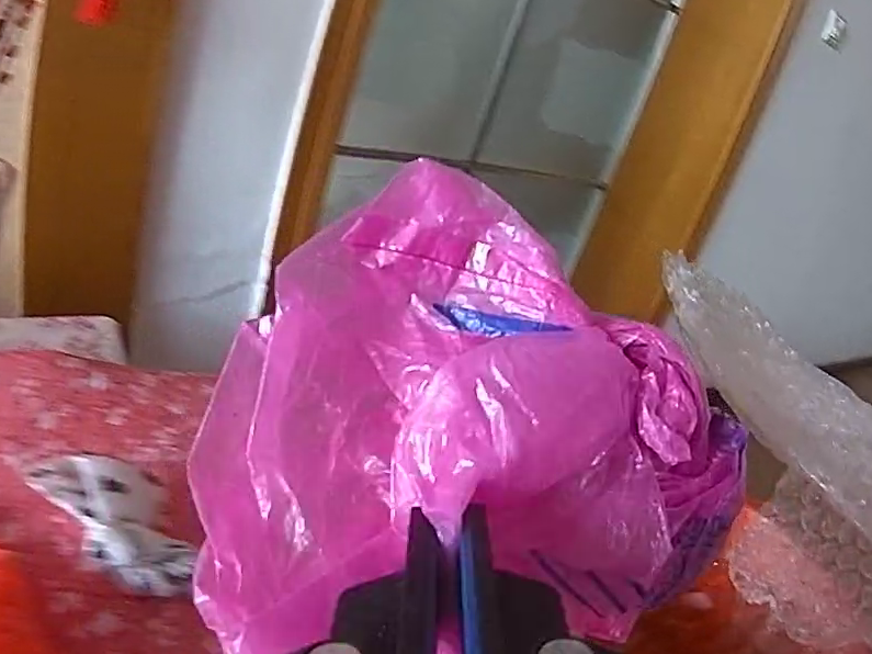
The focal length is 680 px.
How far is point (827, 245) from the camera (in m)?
1.959
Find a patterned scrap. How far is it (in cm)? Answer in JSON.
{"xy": [112, 515], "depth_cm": 25.6}
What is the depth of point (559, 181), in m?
1.597
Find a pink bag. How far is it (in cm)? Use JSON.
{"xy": [441, 405], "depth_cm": 12.4}
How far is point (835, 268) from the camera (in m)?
2.095
